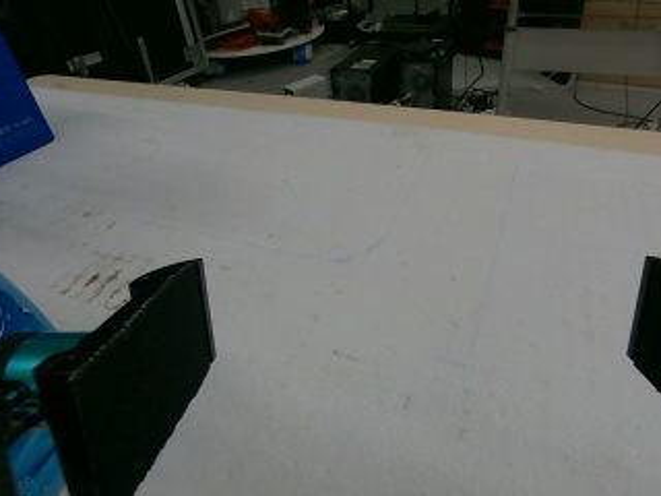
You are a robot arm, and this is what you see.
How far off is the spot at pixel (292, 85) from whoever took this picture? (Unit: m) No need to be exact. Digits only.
2.19
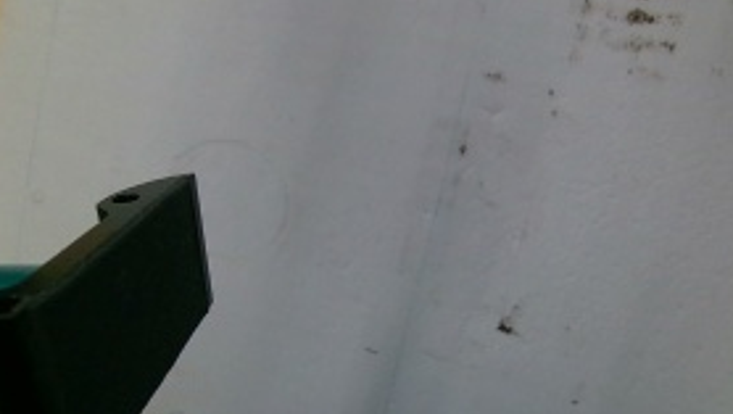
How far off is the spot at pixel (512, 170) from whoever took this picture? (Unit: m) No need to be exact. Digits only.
0.23
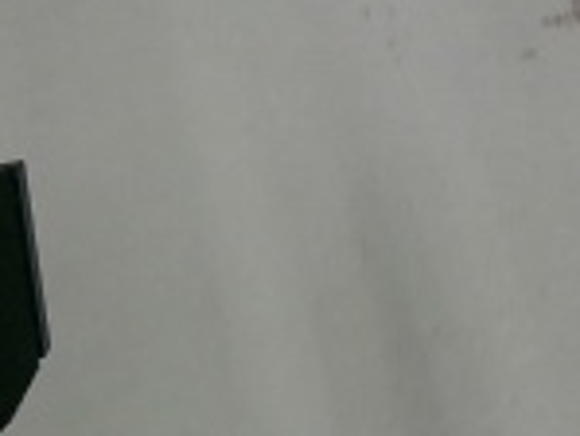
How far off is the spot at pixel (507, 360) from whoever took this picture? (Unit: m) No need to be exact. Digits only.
0.23
